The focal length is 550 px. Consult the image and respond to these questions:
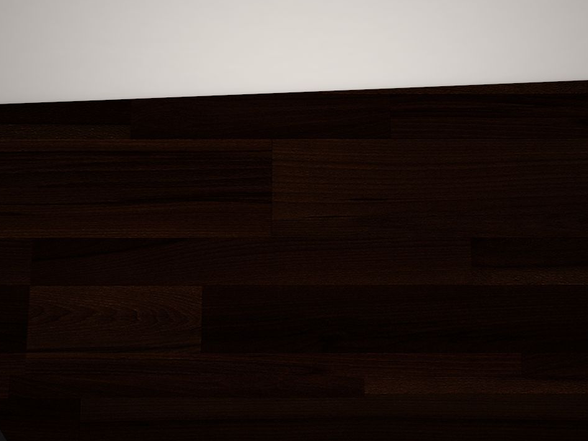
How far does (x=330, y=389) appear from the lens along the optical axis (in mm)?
477

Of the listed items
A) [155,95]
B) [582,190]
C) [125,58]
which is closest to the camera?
[125,58]

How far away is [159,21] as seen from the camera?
0.23 meters

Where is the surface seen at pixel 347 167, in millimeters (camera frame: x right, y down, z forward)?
(47, -46, 476)

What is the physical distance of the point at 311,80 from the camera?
1.11ft

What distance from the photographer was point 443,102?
476mm

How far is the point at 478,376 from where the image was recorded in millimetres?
476

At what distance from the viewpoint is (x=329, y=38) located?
0.85 ft

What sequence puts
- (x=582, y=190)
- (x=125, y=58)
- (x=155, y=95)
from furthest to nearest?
(x=582, y=190)
(x=155, y=95)
(x=125, y=58)

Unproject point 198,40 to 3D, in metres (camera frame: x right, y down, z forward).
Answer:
(-0.05, -0.09, 0.25)

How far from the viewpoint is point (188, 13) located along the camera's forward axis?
0.22 m

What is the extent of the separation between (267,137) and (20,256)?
0.24 m

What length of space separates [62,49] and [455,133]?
1.10 ft

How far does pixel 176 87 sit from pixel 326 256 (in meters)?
0.20

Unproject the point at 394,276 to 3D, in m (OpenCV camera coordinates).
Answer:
(0.09, 0.05, 0.48)

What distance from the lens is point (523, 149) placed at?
0.48 meters

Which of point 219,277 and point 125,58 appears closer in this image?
point 125,58

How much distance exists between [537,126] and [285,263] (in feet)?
0.83

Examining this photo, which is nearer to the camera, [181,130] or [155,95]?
[155,95]

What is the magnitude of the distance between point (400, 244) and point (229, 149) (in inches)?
6.7

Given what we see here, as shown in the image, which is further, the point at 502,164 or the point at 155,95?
the point at 502,164

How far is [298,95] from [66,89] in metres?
0.20

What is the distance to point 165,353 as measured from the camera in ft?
1.57
